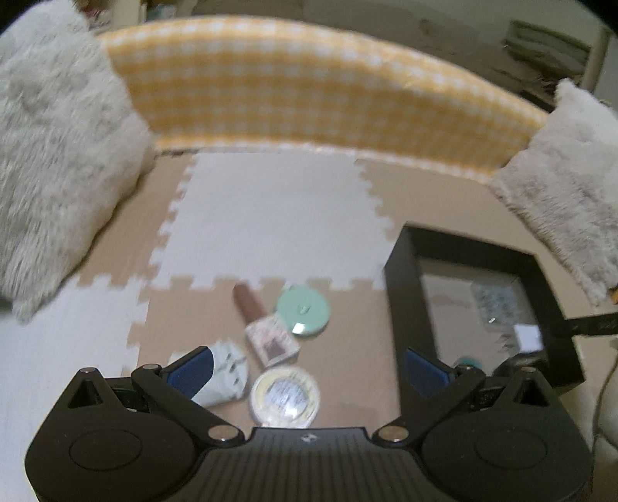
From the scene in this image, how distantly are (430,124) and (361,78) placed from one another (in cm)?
15.9

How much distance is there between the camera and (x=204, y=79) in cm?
33.5

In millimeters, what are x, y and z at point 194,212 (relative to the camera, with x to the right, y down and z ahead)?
(-145, -87, 340)

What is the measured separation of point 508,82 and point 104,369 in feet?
7.097

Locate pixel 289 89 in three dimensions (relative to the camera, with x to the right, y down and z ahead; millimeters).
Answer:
(-28, -291, 368)

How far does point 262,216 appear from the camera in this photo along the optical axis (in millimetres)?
352

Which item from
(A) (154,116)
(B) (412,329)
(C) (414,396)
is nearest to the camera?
(C) (414,396)

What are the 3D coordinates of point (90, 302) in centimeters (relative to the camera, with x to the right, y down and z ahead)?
(-22.5, 2.3, 23.6)

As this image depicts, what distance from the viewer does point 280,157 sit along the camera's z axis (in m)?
0.456

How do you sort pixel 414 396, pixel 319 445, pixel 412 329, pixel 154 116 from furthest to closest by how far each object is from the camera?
1. pixel 154 116
2. pixel 412 329
3. pixel 414 396
4. pixel 319 445

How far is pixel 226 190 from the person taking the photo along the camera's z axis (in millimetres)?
379

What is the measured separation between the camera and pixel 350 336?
0.859ft

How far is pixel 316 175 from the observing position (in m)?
0.431

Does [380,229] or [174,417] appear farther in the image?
[380,229]

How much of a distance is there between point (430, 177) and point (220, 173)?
0.384 m

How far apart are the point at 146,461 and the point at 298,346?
0.206 m

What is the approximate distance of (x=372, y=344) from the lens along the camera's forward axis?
0.848 feet

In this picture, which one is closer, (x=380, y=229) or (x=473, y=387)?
(x=473, y=387)

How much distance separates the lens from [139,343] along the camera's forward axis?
22.3 centimetres

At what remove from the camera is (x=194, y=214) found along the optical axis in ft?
1.113

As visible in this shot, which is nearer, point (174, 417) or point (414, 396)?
point (174, 417)

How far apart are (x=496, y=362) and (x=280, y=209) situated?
1.047 ft

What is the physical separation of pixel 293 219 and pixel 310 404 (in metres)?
0.230
